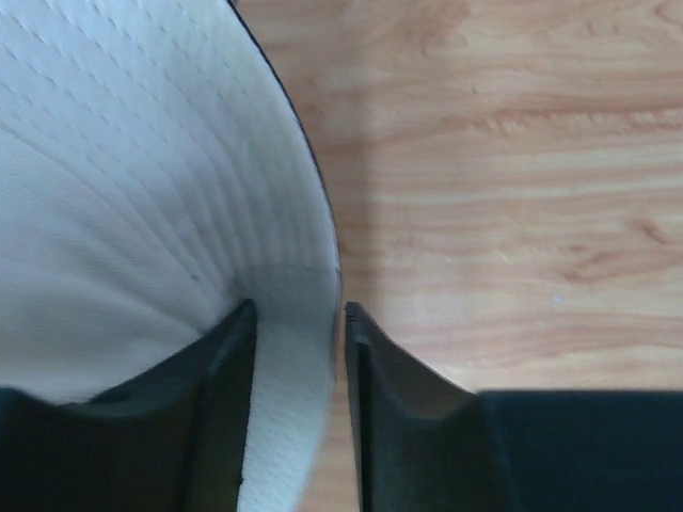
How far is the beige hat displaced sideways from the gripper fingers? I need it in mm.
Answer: 77 mm to the left.
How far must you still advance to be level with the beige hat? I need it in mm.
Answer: 44 mm.
